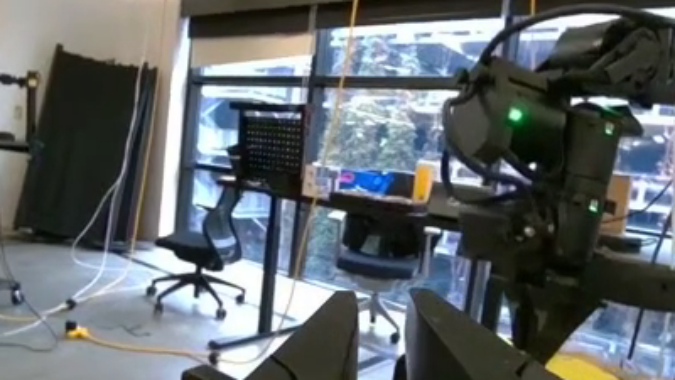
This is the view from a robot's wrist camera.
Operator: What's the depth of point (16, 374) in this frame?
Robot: Approximately 2.22 meters.
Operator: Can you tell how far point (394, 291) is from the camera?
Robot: Roughly 3.76 meters.
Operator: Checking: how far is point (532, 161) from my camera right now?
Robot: 0.41 meters, roughly.
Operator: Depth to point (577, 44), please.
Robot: The camera is 0.44 meters from point (577, 44).
